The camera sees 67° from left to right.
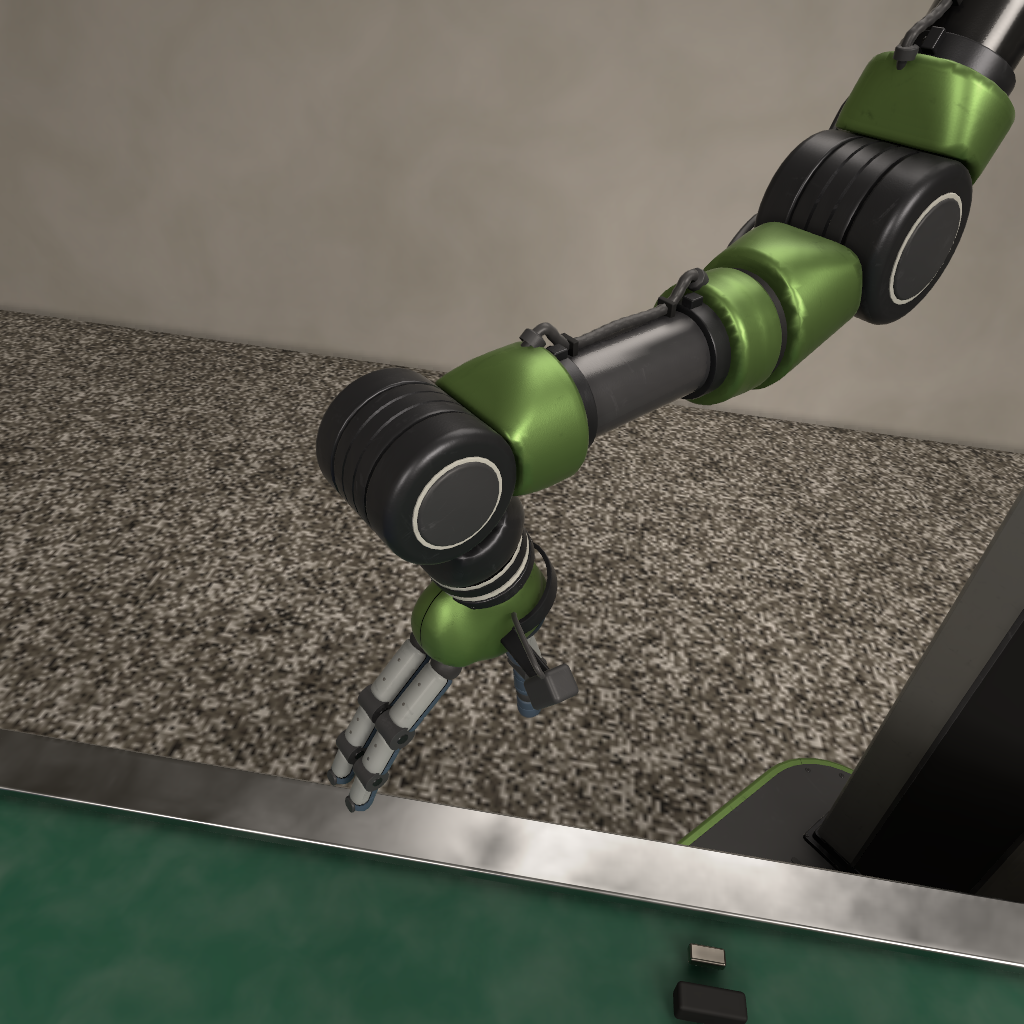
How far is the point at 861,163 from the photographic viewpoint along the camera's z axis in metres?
0.459

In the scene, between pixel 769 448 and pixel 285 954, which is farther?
pixel 769 448

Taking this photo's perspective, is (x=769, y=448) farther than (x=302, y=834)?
Yes

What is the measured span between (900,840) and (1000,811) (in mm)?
164

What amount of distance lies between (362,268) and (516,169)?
2.042 ft

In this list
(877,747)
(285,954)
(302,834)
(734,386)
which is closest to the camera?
(734,386)

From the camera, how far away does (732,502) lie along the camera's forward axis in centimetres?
229.6

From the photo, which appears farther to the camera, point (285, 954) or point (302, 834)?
point (302, 834)

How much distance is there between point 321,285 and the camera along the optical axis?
266.8 cm

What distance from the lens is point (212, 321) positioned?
280.6 centimetres

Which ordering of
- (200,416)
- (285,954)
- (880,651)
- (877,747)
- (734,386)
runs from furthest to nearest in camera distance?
1. (200,416)
2. (880,651)
3. (877,747)
4. (285,954)
5. (734,386)

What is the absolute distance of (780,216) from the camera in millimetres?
488

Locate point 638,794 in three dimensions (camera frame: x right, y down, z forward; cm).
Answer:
(24.3, 54.4, 147.6)

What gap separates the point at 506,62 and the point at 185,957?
91.46 inches

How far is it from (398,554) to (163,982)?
0.364 metres

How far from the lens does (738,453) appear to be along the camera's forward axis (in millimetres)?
2527

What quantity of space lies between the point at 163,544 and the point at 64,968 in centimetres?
156.1

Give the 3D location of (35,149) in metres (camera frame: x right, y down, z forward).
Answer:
(-1.565, -1.191, 2.519)

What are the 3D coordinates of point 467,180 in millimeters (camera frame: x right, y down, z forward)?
(-139, -1037, 2400)

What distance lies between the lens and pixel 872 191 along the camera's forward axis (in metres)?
0.449

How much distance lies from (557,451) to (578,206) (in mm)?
2243

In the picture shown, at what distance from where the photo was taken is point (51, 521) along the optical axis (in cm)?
195.7

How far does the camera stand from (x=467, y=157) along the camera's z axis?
2.360 m
